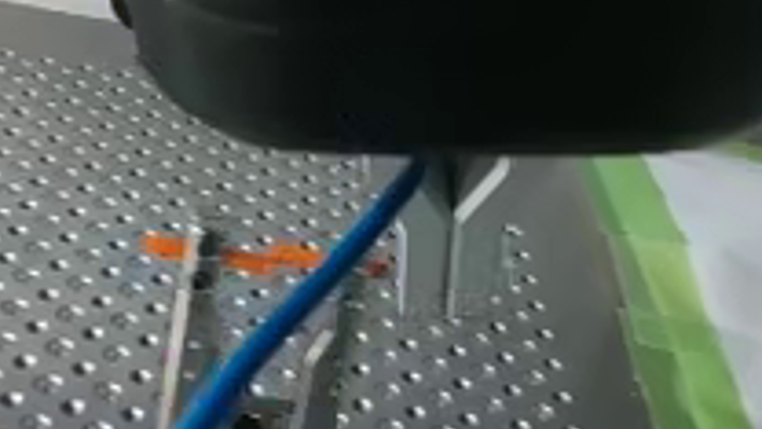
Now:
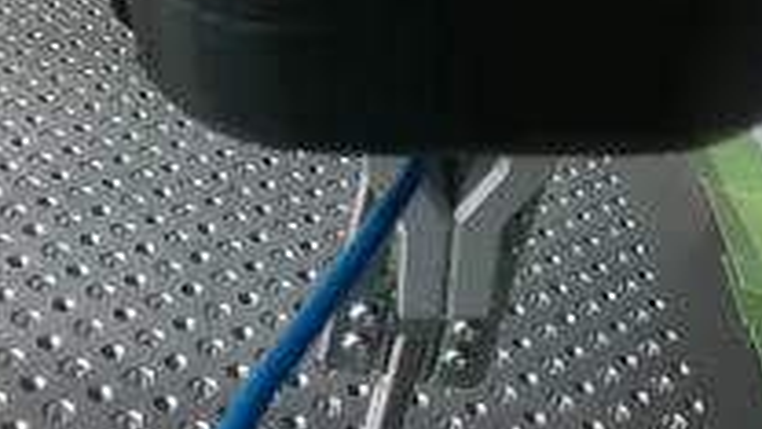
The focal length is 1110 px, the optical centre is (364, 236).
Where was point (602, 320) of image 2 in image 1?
[497, 384]
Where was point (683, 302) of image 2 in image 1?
[578, 361]
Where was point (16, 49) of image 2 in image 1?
out of view
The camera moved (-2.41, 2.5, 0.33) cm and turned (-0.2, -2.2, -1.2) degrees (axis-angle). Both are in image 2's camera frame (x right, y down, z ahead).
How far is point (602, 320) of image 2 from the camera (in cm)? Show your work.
Same point in image 1: (497, 384)
Lens distortion: small
Without the rotation = (497, 384) rotated by (0.2, 2.2, 1.2) degrees = (537, 384)
Shift in x = 537 − 602 = -65 px
Pixels from centre = 537 − 364 = 173 px
Depth = (focal length × move right − pixels from centre × move ahead) ÷ shift = (1110 × (-2.41) − 173 × 0.33) ÷ (-65) = (-2675.1 − 57.09) ÷ (-65) = -2732.19 ÷ (-65) = 42.0 cm
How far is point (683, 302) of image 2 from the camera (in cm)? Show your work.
Same point in image 1: (578, 361)
Lens distortion: small
Without the rotation = (578, 361) rotated by (0.2, 2.2, 1.2) degrees = (620, 363)
Shift in x = 620 − 683 = -63 px
Pixels from centre = 620 − 364 = 256 px
Depth = (focal length × move right − pixels from centre × move ahead) ÷ shift = (1110 × (-2.41) − 256 × 0.33) ÷ (-63) = (-2675.1 − 84.48) ÷ (-63) = -2759.58 ÷ (-63) = 43.8 cm
